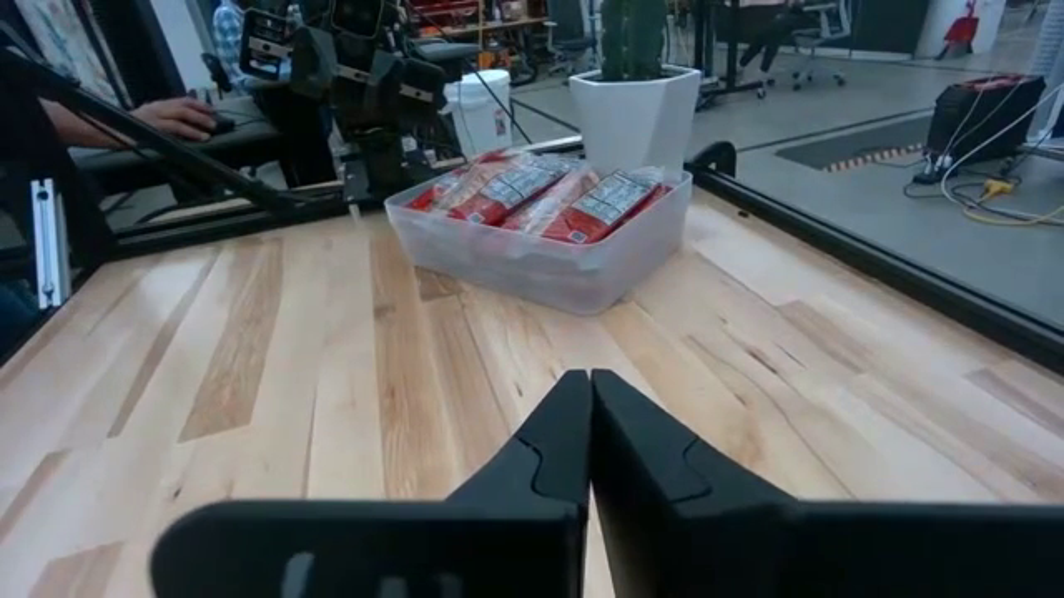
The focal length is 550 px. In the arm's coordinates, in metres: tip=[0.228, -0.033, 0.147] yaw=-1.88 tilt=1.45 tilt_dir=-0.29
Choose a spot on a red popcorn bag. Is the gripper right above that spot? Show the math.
Red popcorn bag: at (586, 223)
Spot straight below the gripper: below the picture
Offset right in the picture ≈ 0.013 m
Offset up in the picture ≈ 0.330 m
Picture right, in the arm's axes = (cos(yaw), sin(yaw)) = (cos(-1.88), sin(-1.88)) = (-0.304, -0.953)
Picture up, in the arm's axes = (-sin(yaw), cos(yaw)) = (0.953, -0.304)
Move = offset right * picture right + offset up * picture up = 0.013 * (-0.304, -0.953) + 0.330 * (0.953, -0.304) = (0.311, -0.113) m
New position = tip + move = (0.228, -0.033) + (0.311, -0.113) = (0.539, -0.146) m
Length of the move = sqrt(0.311^2 + (-0.113)^2) = 0.331 m
Lined up (within 0.02 m)? 0.331 >= 0.02, so no
